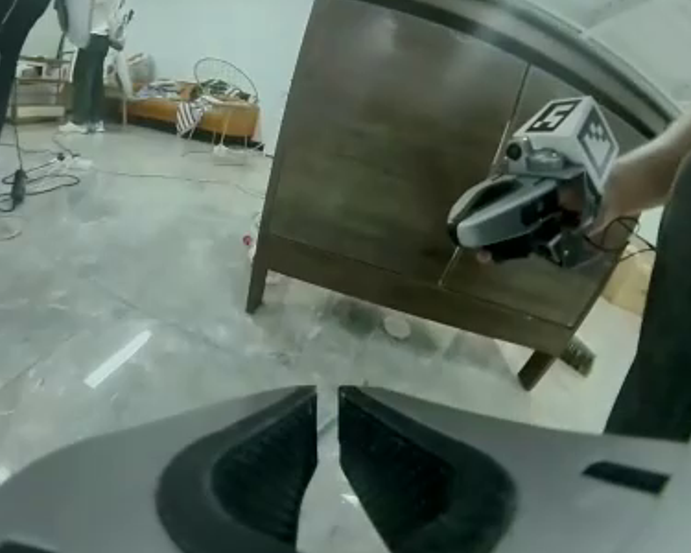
What's the camera depth reading for the spot at (x=327, y=94), in centimetres?
Answer: 41.5 centimeters
Camera-to-spot at (x=260, y=124) range, in centimetres?
Answer: 304.7 centimeters
Which object, the spot at (x=102, y=220) or the spot at (x=102, y=98), has more distance to the camera?
Answer: The spot at (x=102, y=98)
